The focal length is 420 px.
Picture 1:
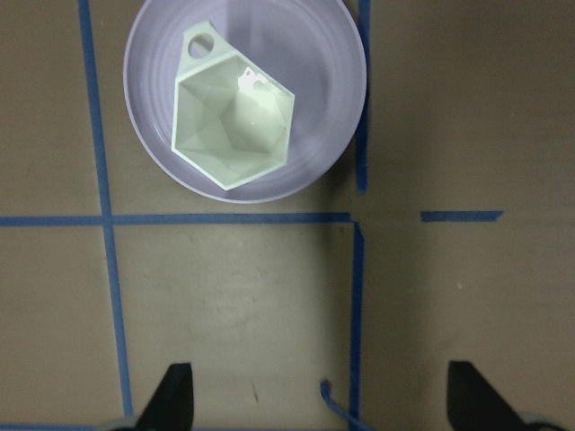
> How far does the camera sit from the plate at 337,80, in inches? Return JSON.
{"result_in": 13.9}
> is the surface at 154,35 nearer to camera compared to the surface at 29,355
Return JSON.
{"result": true}
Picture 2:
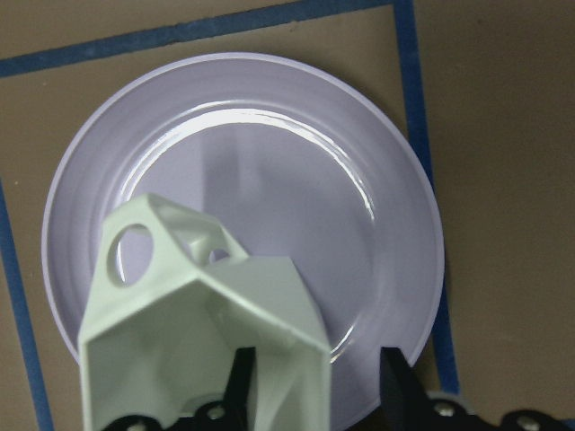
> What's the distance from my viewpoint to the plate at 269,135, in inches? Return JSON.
{"result_in": 8.5}
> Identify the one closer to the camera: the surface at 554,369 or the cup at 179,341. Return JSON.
{"result": "cup at 179,341"}
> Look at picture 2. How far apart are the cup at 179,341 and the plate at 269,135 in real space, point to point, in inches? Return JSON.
{"result_in": 4.3}
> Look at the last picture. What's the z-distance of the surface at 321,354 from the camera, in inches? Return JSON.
{"result_in": 8.3}
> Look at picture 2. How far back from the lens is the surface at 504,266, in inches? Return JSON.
{"result_in": 8.5}
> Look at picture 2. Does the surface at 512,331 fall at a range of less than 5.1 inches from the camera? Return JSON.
{"result": false}
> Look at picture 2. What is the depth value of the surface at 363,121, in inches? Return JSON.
{"result_in": 7.9}
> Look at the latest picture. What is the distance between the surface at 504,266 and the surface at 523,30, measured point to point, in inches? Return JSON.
{"result_in": 4.7}
